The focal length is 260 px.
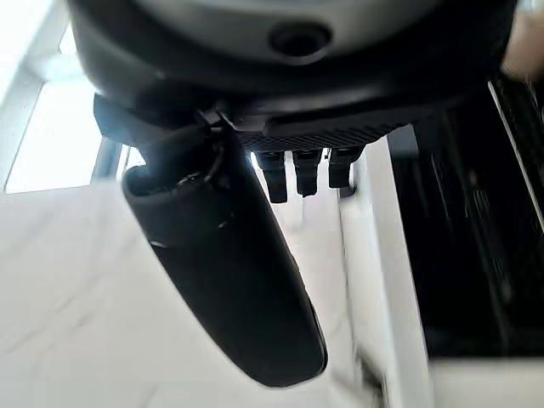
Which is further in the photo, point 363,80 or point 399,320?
point 399,320

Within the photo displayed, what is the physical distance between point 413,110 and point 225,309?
6.9 centimetres

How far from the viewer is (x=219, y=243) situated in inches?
2.55

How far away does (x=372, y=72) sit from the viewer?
4.8cm

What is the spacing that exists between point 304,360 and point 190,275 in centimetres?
5.4

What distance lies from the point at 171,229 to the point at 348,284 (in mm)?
818

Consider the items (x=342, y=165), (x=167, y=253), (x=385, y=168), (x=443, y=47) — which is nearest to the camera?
(x=443, y=47)

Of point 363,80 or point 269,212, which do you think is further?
point 269,212

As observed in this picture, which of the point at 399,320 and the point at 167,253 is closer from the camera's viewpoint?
the point at 167,253

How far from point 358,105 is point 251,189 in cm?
3.1

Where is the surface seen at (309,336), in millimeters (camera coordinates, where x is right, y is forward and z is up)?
(13, 89, -43)

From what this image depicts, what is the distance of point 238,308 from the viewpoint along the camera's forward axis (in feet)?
0.246

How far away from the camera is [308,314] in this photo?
0.089 m

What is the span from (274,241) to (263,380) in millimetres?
55

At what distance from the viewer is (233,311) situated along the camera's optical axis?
0.076 meters

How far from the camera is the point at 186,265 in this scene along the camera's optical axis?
0.067 metres

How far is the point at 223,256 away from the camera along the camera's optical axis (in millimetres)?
67

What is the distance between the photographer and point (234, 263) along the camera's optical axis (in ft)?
0.224

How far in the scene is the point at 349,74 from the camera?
0.048m

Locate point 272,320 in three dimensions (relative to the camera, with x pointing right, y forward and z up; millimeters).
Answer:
(0, 80, -33)

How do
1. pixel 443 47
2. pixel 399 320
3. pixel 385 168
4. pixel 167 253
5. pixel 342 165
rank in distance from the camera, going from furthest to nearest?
pixel 385 168
pixel 399 320
pixel 342 165
pixel 167 253
pixel 443 47

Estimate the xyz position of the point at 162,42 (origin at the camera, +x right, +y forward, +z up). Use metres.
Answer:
(-0.019, 0.044, 0.029)
